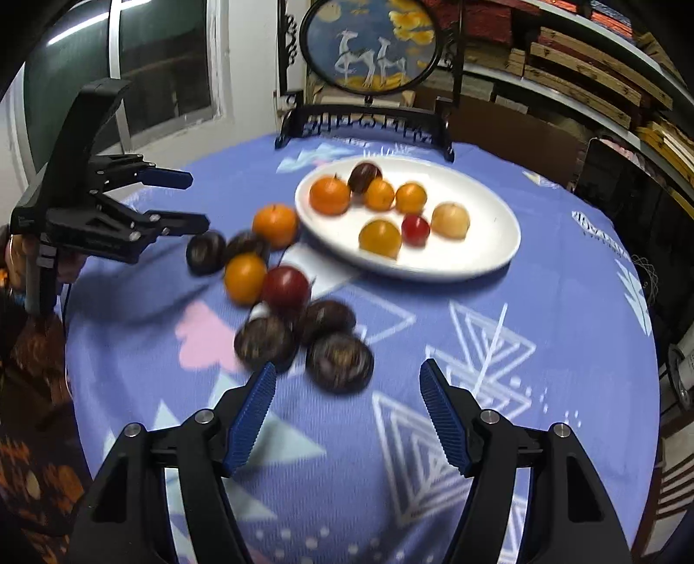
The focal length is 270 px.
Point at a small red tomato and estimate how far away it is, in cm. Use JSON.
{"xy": [415, 227], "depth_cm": 24.2}
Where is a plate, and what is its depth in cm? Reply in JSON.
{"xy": [492, 241], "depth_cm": 26.2}
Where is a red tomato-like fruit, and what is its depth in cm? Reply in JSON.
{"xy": [285, 290], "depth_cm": 18.2}
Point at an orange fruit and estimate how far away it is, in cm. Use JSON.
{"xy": [276, 222], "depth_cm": 23.8}
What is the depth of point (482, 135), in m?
0.95
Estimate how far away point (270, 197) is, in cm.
33.6
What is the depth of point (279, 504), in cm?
10.8
